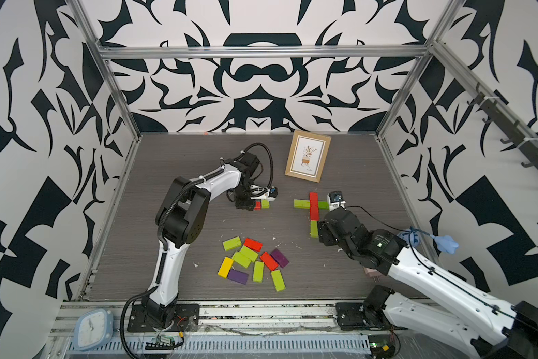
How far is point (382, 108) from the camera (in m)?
1.164
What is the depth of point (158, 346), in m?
0.738
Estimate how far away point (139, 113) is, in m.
1.179
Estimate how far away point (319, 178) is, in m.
1.044
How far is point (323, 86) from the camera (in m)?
1.085
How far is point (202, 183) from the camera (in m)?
0.609
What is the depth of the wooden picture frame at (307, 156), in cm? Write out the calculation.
Physical size ≈ 18.8 cm
Opposite edges: (302, 179), (312, 134)
Size in the image = sqrt((312 - 302)^2 + (179 - 134)^2) = 46 px
Focal length ≈ 260 px
Distance from the camera = focal length * physical size / size in the image = 260 * 18.8 / 46 = 106.3 cm
